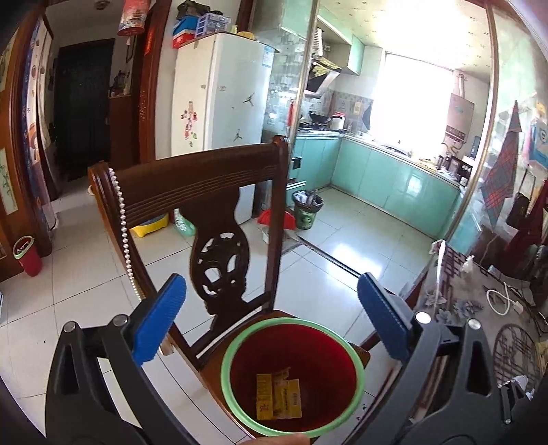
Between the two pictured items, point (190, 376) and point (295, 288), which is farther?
point (295, 288)

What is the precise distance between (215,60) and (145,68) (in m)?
0.75

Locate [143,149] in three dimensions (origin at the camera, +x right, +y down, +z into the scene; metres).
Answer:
(-1.076, -0.547, 1.455)

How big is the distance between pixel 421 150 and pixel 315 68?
5.725 feet

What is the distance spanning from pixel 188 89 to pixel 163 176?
124.3cm

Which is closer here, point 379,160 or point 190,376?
point 190,376

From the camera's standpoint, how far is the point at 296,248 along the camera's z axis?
1629 millimetres

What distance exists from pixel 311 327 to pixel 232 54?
1.36 meters

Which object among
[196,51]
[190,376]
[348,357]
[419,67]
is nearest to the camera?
[348,357]

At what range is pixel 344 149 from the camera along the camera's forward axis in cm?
258.2

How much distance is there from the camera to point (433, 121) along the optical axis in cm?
200.8

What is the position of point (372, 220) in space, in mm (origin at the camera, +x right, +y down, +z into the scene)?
(1136, 69, 2220)

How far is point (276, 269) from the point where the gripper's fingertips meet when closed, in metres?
0.48

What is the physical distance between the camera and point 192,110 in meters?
1.19

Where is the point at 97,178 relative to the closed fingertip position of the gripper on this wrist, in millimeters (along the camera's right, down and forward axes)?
(-219, -80, 62)

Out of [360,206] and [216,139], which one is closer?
[216,139]

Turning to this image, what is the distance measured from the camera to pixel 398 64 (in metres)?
2.08

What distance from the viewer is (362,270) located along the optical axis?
4.940 feet

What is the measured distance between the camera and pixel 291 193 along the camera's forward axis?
1964 mm

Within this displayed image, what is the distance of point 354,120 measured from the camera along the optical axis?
279.4 cm

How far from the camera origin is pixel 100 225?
4.670ft

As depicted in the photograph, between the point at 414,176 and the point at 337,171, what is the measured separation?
1.07 metres

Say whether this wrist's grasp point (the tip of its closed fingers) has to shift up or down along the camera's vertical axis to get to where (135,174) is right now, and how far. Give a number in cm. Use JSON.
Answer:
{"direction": "up", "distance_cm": 9.1}

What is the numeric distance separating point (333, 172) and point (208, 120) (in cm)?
207.0

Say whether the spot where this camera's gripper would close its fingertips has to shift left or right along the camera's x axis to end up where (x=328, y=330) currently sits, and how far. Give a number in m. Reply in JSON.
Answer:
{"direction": "right", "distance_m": 0.110}

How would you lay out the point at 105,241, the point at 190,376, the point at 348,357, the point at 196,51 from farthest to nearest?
the point at 105,241 → the point at 196,51 → the point at 190,376 → the point at 348,357

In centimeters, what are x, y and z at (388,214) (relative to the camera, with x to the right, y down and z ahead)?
(149.2, -0.1, 244.3)
